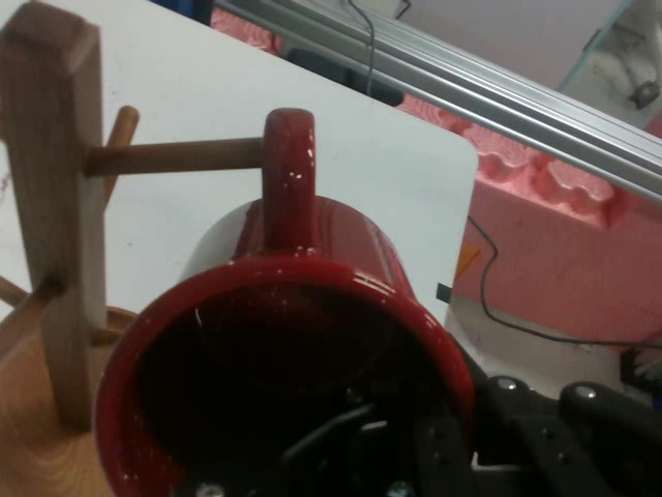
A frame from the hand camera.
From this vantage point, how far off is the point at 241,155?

19.1 centimetres

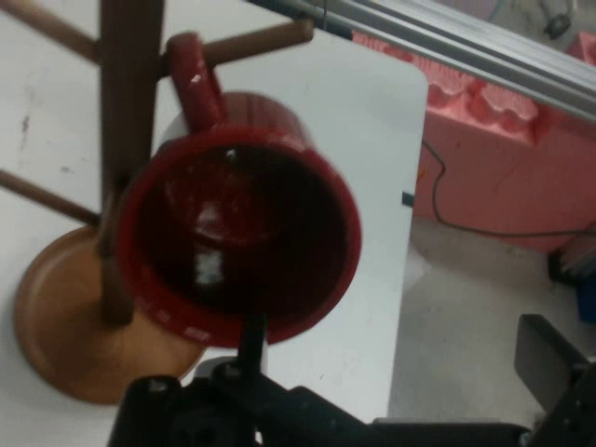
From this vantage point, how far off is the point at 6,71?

53.6 centimetres

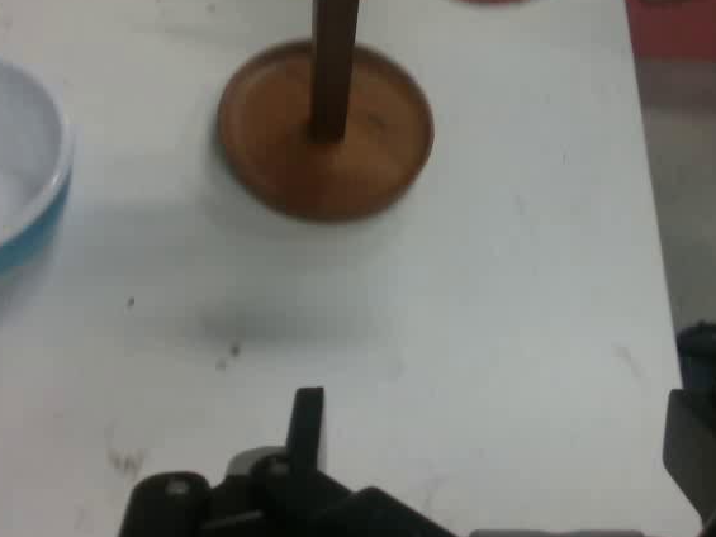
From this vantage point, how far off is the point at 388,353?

46.2 centimetres

